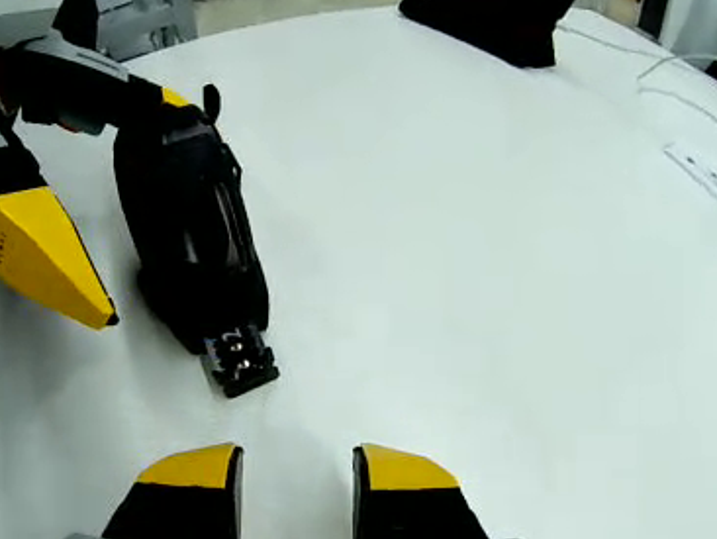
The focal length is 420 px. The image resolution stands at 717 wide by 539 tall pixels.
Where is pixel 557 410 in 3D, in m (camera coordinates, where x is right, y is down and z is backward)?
(0.090, 0.063, -0.163)

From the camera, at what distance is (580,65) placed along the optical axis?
17.74 inches

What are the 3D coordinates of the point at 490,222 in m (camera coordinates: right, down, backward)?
(0.079, -0.027, -0.237)

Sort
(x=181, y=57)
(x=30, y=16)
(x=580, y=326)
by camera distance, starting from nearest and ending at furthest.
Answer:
(x=30, y=16)
(x=580, y=326)
(x=181, y=57)

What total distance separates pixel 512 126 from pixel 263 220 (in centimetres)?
22.2

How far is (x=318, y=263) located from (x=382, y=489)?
5.50 inches

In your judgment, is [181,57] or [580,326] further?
[181,57]

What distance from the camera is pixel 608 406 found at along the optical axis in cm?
16.4

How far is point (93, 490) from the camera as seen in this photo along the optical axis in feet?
0.41

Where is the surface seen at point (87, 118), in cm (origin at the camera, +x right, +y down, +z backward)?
(-13.8, -7.7, -17.0)

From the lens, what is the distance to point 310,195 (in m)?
0.24

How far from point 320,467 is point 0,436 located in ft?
0.50

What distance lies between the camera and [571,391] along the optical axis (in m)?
0.17

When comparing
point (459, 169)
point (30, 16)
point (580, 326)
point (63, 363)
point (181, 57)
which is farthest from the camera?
point (181, 57)

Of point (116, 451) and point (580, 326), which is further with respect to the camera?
point (580, 326)

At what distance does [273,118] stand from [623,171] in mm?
293

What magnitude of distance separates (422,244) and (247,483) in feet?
0.48

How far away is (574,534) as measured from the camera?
0.13m

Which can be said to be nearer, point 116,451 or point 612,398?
point 116,451

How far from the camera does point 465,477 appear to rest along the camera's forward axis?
0.477 ft

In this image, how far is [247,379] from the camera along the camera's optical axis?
16.2 centimetres

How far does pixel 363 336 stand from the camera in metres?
0.18

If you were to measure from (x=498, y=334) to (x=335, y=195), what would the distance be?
0.12 meters
